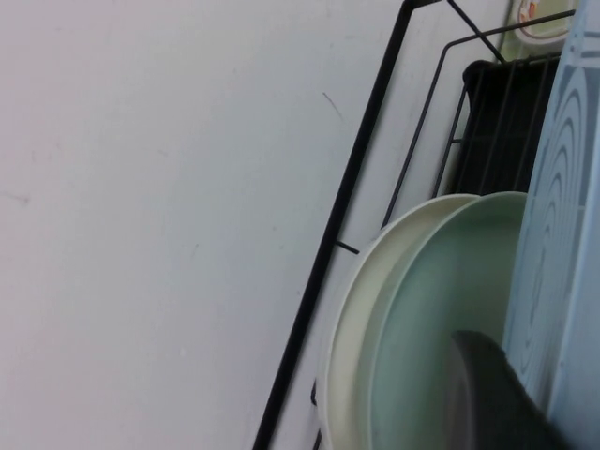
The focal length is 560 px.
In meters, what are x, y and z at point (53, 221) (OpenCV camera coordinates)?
(-0.136, -0.006, 0.321)

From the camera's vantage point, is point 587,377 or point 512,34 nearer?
point 587,377

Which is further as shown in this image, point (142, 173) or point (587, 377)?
point (142, 173)

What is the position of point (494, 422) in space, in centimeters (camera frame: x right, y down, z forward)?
(2.8, 2.6, 8.0)

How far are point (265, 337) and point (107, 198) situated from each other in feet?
0.503

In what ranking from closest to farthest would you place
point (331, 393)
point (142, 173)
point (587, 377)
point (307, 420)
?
point (587, 377)
point (331, 393)
point (142, 173)
point (307, 420)

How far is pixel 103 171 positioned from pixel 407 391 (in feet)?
0.698

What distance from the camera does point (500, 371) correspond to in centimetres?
9.4

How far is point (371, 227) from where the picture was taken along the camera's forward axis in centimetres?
47.8

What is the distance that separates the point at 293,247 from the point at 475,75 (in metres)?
0.255

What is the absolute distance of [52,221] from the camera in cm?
32.0

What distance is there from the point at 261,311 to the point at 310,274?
2.05 inches

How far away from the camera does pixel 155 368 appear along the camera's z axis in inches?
14.29

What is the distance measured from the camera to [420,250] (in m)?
0.289

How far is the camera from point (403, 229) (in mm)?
298

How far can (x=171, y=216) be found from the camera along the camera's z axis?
1.194 feet

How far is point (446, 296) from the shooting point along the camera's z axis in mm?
309

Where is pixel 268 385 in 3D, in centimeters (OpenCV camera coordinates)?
(-2.1, 11.3, 41.8)

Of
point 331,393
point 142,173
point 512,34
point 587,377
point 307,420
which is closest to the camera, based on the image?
point 587,377

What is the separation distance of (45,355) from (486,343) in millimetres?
283

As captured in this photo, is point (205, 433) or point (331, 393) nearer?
point (331, 393)

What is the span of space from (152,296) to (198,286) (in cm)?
3.3

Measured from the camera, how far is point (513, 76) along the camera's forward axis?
1.677 feet
